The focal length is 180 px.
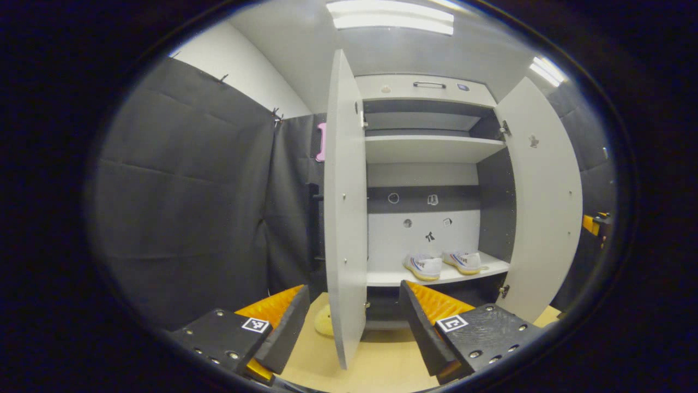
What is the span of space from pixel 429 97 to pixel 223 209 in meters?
1.199

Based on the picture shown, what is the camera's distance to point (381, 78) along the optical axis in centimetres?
52.9

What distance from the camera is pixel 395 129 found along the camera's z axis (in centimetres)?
77.5

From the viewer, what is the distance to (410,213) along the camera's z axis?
0.726 meters

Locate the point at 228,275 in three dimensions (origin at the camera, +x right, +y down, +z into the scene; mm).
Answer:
(-731, 531, 763)

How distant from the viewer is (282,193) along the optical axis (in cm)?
119.2

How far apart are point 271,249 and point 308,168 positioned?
2.378 ft

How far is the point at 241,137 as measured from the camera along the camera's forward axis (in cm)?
99.5

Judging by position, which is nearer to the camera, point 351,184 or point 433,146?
point 351,184

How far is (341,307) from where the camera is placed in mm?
216

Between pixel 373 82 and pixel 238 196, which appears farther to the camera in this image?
pixel 238 196

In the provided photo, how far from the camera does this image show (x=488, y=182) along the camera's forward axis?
1.871 ft

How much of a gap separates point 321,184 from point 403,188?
61.3 centimetres

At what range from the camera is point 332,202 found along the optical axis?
21.7cm

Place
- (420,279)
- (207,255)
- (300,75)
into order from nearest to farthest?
(420,279), (207,255), (300,75)

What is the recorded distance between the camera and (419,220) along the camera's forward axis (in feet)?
2.343

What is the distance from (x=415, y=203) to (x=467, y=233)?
12.02 inches

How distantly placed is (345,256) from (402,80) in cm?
70.0

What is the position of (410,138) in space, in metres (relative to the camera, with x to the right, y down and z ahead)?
(0.195, -0.214, 0.506)

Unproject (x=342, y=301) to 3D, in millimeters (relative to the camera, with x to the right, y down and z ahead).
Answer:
(-11, 180, 223)

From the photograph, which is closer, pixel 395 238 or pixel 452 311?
pixel 452 311

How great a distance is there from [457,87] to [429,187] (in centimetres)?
52.0

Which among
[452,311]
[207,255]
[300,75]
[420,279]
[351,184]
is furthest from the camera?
[300,75]
